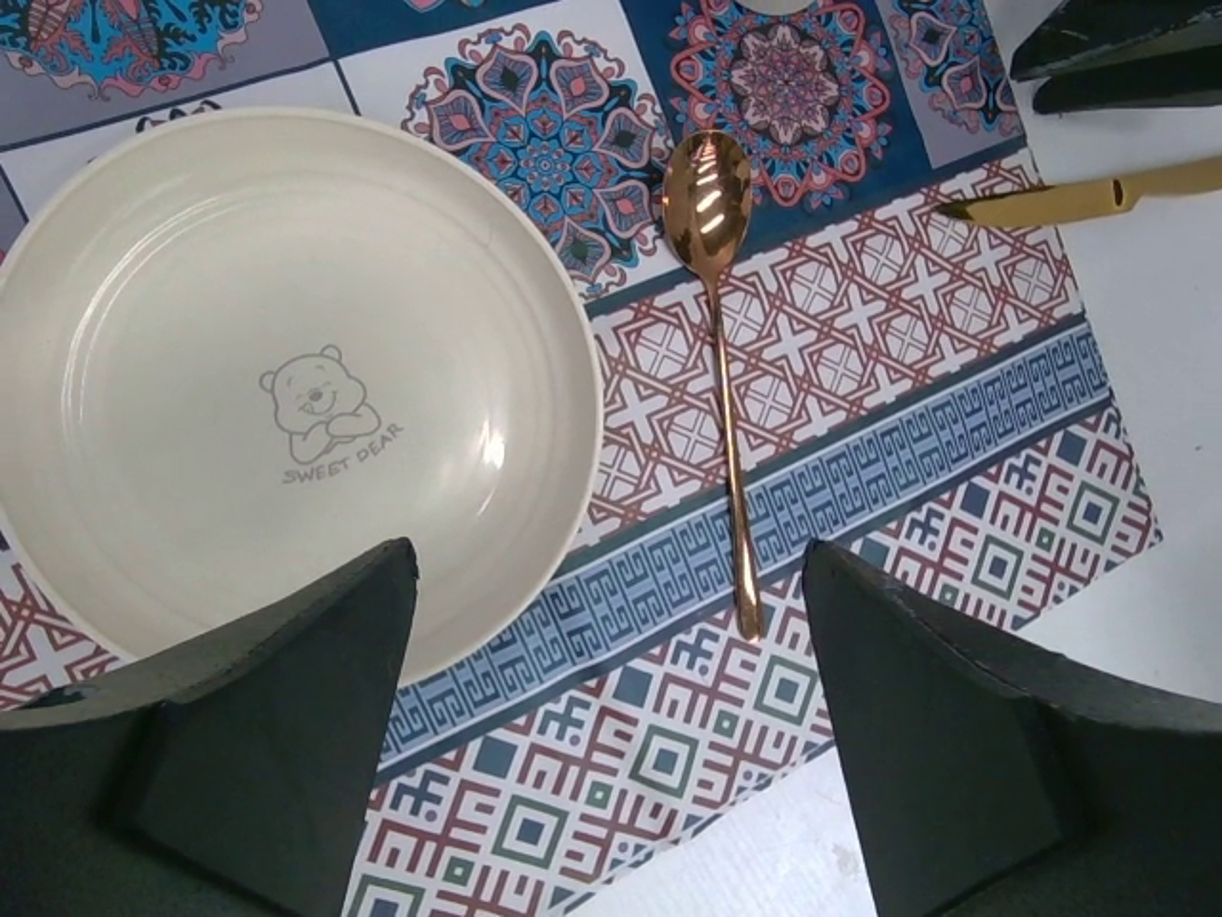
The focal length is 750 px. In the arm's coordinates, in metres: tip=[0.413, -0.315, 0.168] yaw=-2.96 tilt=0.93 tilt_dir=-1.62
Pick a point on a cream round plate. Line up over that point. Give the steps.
Cream round plate: pixel (294, 344)
Where the gripper would land: (503, 517)
Error right in the picture ~ -0.077 m
Error up in the picture ~ 0.065 m
Picture right, in the arm's axes = (cos(yaw), sin(yaw)) = (cos(-2.96), sin(-2.96)) = (-0.984, -0.181)
Picture up, in the arm's axes = (-sin(yaw), cos(yaw)) = (0.181, -0.984)
Move = error right * picture right + error up * picture up = -0.077 * (-0.984, -0.181) + 0.065 * (0.181, -0.984) = (0.088, -0.050) m
Target = tip + move = (0.413, -0.315) + (0.088, -0.050) = (0.501, -0.365) m
Distance to move = sqrt(0.088**2 + (-0.050)**2) = 0.101 m
Lined up before the move (within 0.02 m)? 0.101 >= 0.02, so no
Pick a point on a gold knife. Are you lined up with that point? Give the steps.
Gold knife: pixel (1075, 201)
Where the gripper would land: (503, 517)
Error right in the picture ~ 0.276 m
Error up in the picture ~ 0.150 m
Picture right, in the arm's axes = (cos(yaw), sin(yaw)) = (cos(-2.96), sin(-2.96)) = (-0.984, -0.181)
Picture up, in the arm's axes = (-sin(yaw), cos(yaw)) = (0.181, -0.984)
Move = error right * picture right + error up * picture up = 0.276 * (-0.984, -0.181) + 0.150 * (0.181, -0.984) = (-0.244, -0.198) m
Target = tip + move = (0.413, -0.315) + (-0.244, -0.198) = (0.169, -0.513) m
Distance to move = sqrt((-0.244)**2 + (-0.198)**2) = 0.314 m
Lined up (within 0.02 m)? 0.314 >= 0.02, so no
